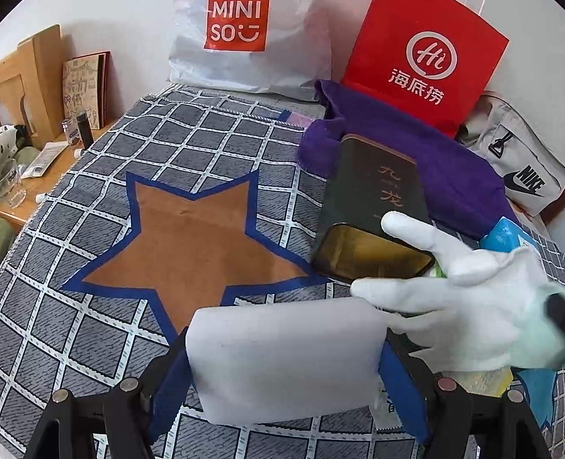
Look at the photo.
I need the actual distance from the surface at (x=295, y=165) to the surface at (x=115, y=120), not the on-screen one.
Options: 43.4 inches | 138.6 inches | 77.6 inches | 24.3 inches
24.3 inches
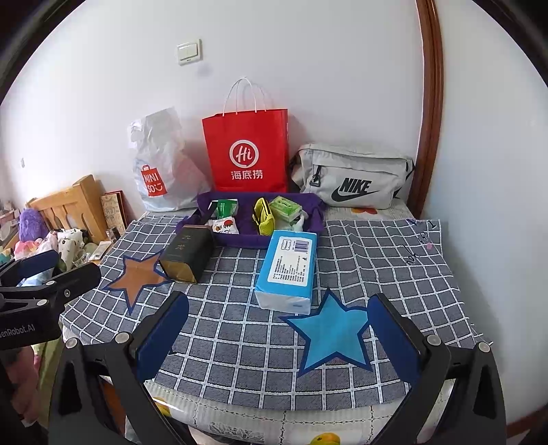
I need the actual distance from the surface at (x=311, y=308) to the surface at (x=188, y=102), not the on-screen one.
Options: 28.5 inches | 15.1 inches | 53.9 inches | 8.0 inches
28.5 inches
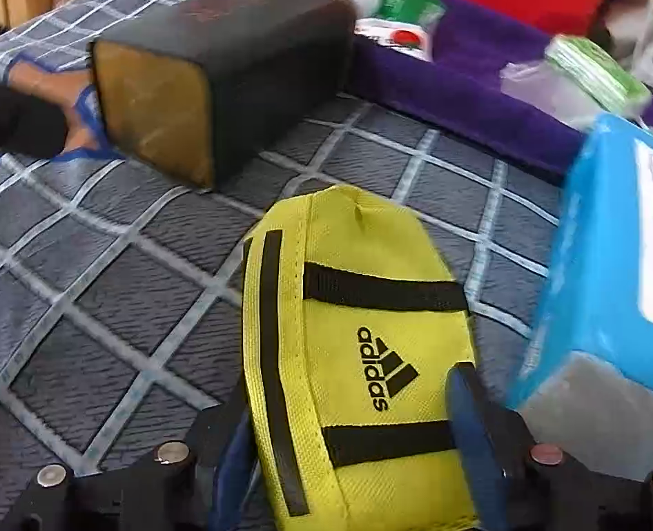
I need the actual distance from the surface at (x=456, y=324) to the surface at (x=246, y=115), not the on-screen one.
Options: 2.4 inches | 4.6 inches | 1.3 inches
4.6 inches
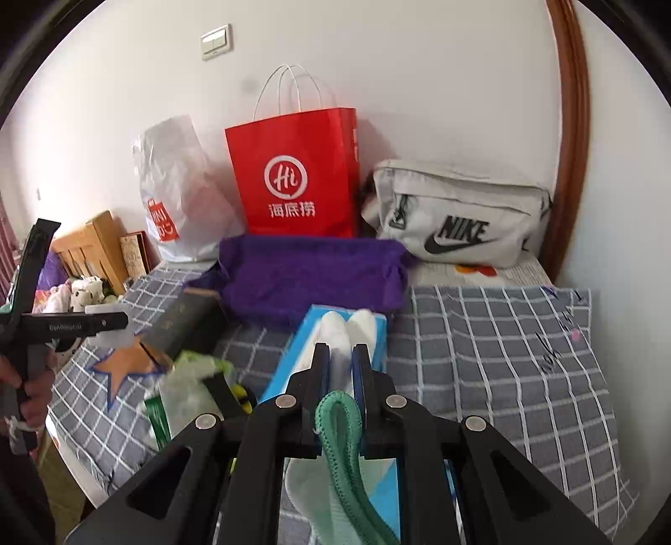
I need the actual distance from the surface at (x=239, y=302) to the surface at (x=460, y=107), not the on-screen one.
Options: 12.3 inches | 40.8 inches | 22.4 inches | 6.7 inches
22.4 inches
